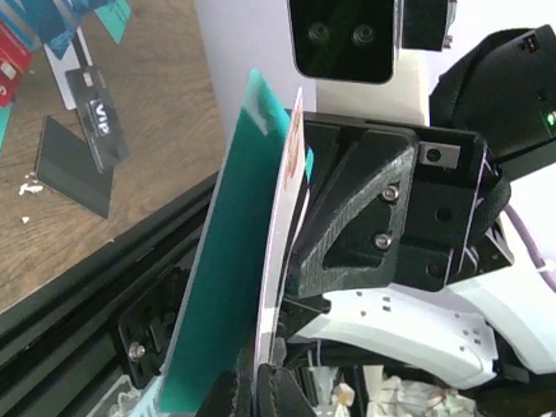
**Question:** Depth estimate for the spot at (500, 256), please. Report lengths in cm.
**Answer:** Looks like 33.8cm.

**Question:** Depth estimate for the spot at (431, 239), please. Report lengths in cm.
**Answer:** Looks like 22.2cm.

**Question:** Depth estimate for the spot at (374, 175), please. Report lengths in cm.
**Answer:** Looks like 18.4cm.

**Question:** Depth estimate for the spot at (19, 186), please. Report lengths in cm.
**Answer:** Looks like 32.7cm.

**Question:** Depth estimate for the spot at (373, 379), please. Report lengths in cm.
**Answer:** Looks like 144.3cm.

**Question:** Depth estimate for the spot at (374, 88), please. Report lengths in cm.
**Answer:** Looks like 21.7cm.

